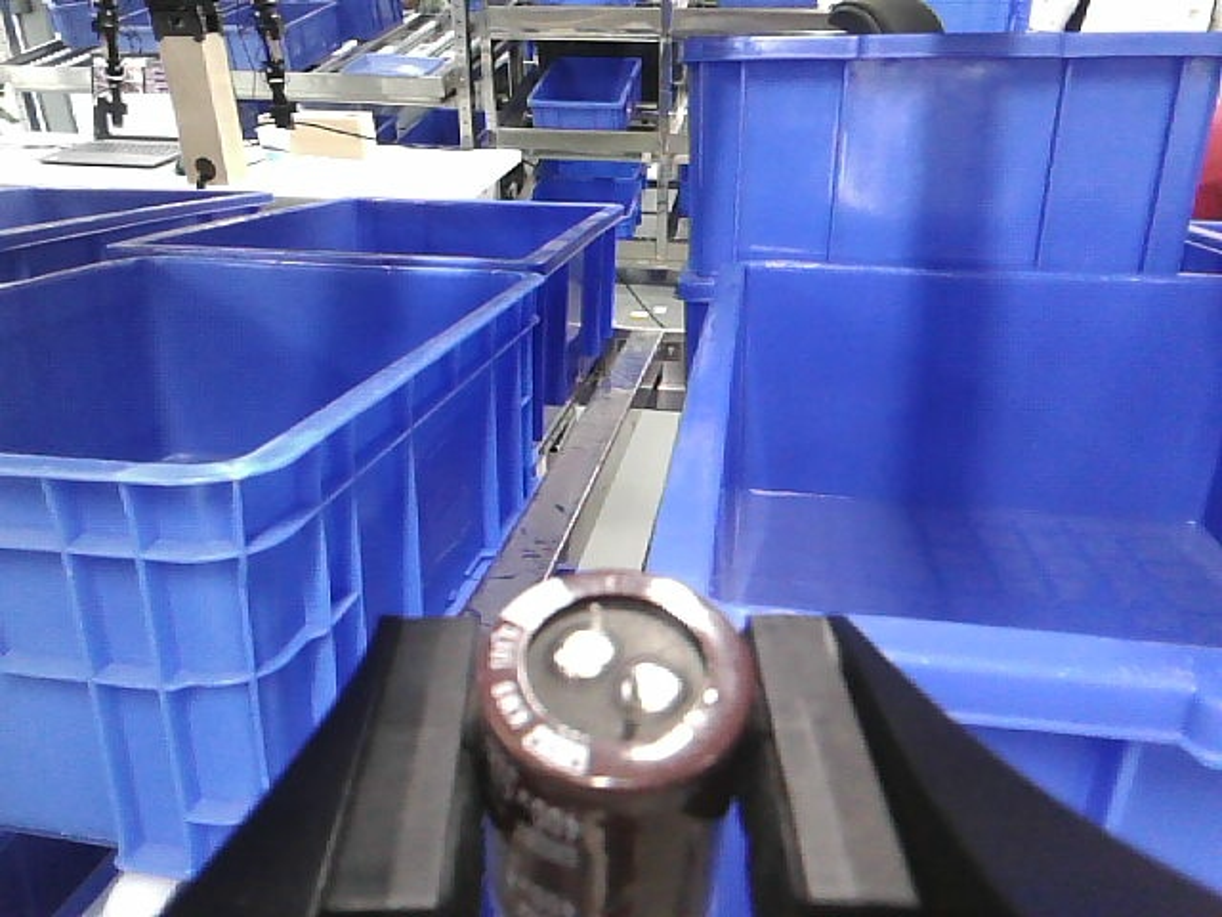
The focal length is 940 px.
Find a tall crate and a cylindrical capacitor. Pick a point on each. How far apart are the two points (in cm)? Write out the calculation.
Tall crate: at (260, 457), depth ≈ 30.7 cm
Cylindrical capacitor: at (617, 682), depth ≈ 9.6 cm
Offset across the image ≈ 11.5 cm
Depth offset = 30.7 − 9.6 = 21.1 cm
Straight-line distance = √(offset across the image² + depth offset²) = √(11.5² + 21.1²) = 24.0 cm
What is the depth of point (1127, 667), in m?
0.20
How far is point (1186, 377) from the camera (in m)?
0.61
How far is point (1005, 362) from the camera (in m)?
0.63
